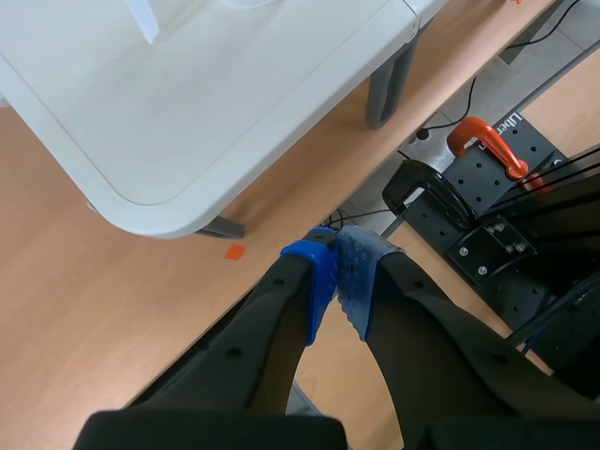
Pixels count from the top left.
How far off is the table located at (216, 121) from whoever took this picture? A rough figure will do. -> Approximately 0.28 metres.
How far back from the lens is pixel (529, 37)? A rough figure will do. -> Approximately 1.11 metres.
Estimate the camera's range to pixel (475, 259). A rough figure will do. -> Approximately 0.43 metres.
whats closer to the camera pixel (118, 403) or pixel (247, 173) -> Pixel (247, 173).
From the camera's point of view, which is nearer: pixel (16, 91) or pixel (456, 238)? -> Pixel (16, 91).
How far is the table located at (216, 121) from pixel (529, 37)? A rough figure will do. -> Approximately 1.22 metres.
